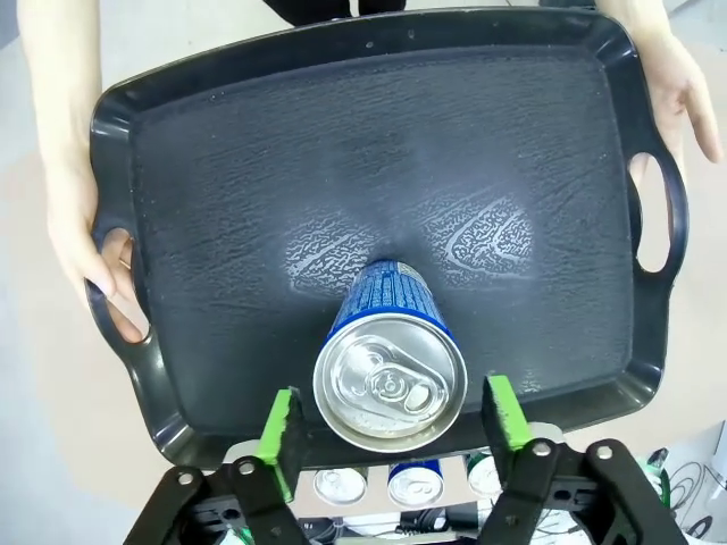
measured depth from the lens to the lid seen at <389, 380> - 12.6cm
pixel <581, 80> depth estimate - 23.0cm
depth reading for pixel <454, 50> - 23.2cm
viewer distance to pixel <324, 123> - 25.1cm
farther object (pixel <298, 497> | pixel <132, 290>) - pixel <298, 497>
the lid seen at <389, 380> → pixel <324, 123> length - 18.4cm
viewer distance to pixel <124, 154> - 25.7cm
